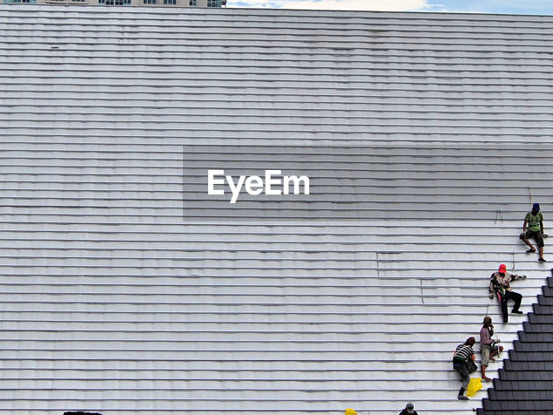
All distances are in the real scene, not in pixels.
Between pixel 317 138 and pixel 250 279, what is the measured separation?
4.59 metres

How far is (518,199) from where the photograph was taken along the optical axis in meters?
21.3

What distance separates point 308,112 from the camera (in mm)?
23058

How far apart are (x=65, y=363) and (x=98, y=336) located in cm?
87

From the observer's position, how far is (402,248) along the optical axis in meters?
20.4

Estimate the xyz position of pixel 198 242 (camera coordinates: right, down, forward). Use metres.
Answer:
(-1.78, 0.82, 20.71)

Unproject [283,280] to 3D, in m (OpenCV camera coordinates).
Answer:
(0.17, 1.64, 19.94)

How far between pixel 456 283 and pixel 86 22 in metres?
12.7

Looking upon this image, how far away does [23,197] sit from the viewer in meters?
21.4

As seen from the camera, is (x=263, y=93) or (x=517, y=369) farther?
(x=263, y=93)

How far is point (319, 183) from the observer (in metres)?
21.7

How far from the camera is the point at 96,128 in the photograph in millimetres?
22631

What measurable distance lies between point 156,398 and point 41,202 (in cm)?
601

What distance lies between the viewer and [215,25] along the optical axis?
81.5 feet

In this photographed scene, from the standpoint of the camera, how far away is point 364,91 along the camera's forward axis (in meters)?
23.6

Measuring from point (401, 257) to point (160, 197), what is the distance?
19.6ft

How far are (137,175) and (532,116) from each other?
1042 cm

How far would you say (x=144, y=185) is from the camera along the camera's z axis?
21.6 meters

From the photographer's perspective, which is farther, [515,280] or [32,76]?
[32,76]

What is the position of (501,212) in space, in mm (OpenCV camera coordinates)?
(5454, 120, 21003)
